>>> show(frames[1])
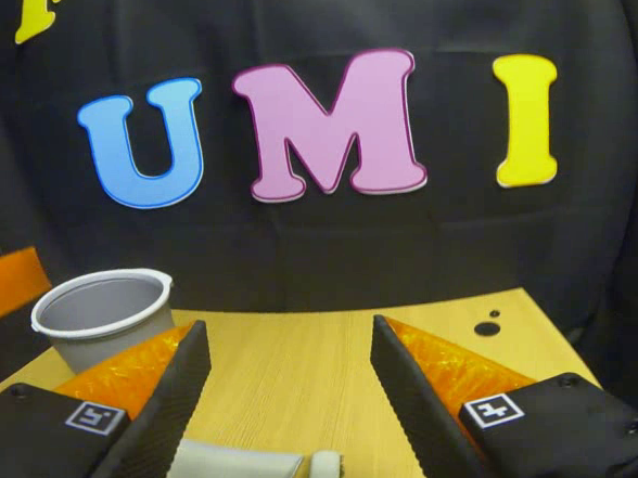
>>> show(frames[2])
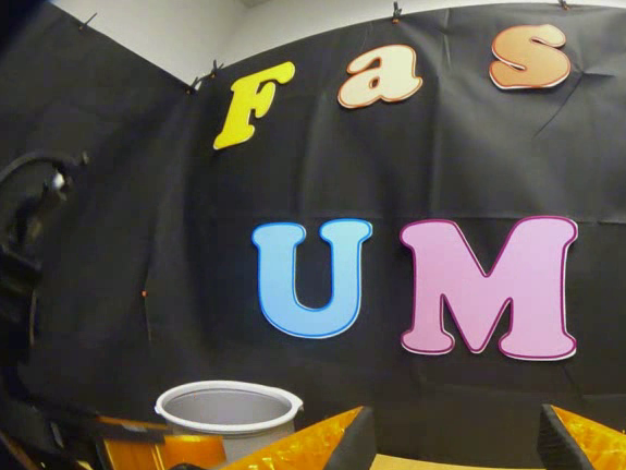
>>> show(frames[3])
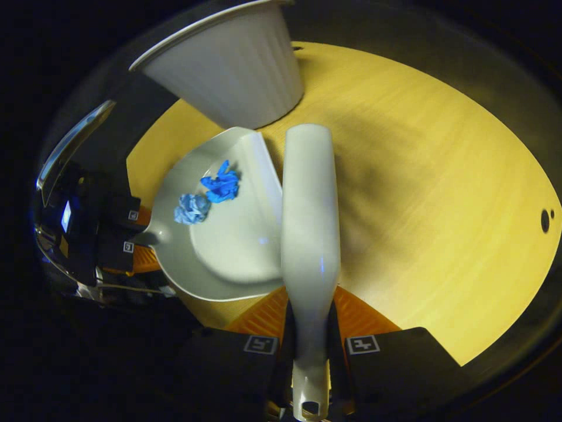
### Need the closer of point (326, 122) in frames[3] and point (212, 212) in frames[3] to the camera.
Point (326, 122) in frames[3].

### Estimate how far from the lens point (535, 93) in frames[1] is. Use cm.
42.4 cm.

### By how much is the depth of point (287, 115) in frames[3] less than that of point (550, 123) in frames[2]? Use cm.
33.2 cm.

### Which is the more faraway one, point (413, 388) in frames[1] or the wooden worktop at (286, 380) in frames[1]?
The wooden worktop at (286, 380) in frames[1].

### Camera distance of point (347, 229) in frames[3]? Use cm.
18.2 cm.

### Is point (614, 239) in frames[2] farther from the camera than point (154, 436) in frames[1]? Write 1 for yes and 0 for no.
1

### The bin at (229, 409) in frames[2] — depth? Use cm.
57.0 cm.

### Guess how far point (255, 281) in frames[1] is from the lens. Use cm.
60.8 cm.

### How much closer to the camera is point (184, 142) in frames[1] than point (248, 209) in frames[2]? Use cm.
45.2 cm.

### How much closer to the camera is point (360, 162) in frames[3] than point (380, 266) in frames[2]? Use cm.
52.2 cm.

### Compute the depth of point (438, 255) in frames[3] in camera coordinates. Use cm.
14.3 cm.

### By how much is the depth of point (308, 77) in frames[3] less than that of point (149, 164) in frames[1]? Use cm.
30.2 cm.

